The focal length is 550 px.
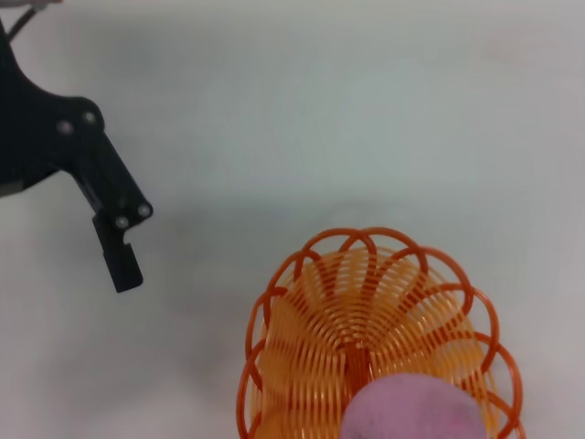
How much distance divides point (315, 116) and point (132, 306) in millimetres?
158

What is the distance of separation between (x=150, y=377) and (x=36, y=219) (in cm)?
10.5

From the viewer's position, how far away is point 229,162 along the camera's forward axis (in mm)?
323

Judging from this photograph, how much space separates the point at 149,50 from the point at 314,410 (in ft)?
0.788

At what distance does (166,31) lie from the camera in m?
0.362

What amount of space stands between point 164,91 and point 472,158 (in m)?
0.193

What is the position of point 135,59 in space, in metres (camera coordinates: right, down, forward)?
(-0.101, -0.101, 0.349)

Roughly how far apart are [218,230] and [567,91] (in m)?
0.253

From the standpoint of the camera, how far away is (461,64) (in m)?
0.377

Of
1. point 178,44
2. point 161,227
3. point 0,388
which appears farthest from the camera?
point 178,44

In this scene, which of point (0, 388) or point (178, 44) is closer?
point (0, 388)

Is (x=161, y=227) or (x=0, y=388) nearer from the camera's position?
(x=0, y=388)

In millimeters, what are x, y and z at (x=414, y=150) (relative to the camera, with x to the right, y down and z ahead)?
(72, -43, 342)

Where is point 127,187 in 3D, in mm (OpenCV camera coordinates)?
(-66, -13, 216)

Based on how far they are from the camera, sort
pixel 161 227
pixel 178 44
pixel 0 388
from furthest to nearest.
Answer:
pixel 178 44 → pixel 161 227 → pixel 0 388

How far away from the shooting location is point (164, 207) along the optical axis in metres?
0.306

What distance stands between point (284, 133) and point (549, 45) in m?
0.206

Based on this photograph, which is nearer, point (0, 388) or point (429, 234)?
point (0, 388)

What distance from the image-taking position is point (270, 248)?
302 millimetres

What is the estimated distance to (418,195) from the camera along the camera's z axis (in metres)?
0.328

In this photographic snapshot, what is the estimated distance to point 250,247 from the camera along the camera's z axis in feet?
0.988

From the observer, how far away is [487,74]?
0.375 metres

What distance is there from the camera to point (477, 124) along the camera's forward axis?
35.6 cm
